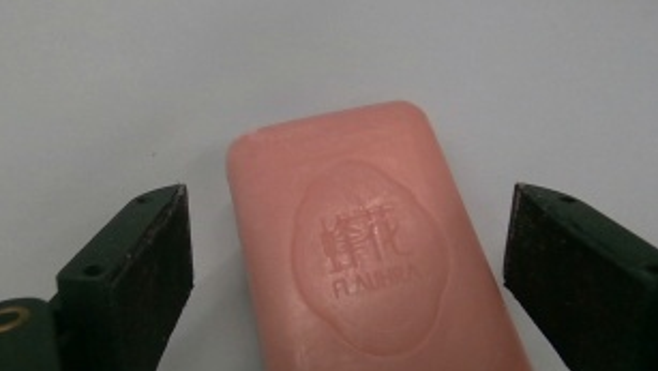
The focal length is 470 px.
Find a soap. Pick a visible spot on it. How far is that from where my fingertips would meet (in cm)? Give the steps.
Where the fingertips would meet: pixel (339, 217), depth ≈ 11.4 cm
Soap: pixel (376, 273), depth ≈ 9.7 cm
Ahead = object depth - fingertip depth = 9.7 - 11.4 = -1.7 cm
Right of the fingertips ≈ 0.6 cm
Down from the fingertips ≈ 1.1 cm
Straight-line distance = √(ahead² + right² + down²) = √((-1.7)² + 0.6² + 1.1²) = 2.1 cm
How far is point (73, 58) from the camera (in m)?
0.159
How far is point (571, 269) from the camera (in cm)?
7.8
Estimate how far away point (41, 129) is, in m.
0.148
